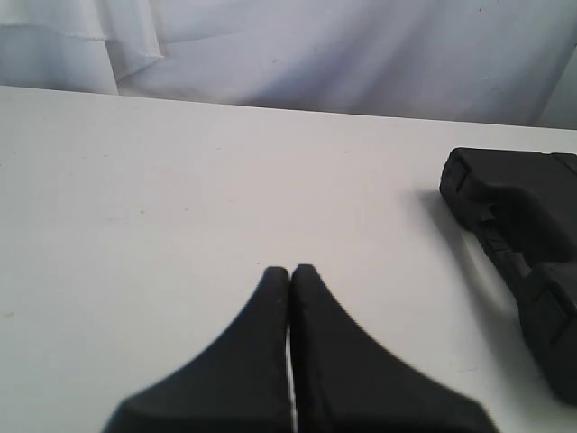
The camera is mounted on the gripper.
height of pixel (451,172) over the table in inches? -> ~1.5 inches
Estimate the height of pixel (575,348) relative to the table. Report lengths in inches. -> ~1.8 inches
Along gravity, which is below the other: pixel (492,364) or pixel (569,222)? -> pixel (492,364)
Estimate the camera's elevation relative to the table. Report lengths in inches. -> ~10.5 inches
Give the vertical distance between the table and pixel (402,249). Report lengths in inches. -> ~0.0 inches
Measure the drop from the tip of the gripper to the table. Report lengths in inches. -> ~6.9 inches
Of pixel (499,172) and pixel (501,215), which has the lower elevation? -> pixel (501,215)
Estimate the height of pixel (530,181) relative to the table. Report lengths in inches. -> ~2.2 inches
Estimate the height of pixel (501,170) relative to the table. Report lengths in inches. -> ~2.2 inches
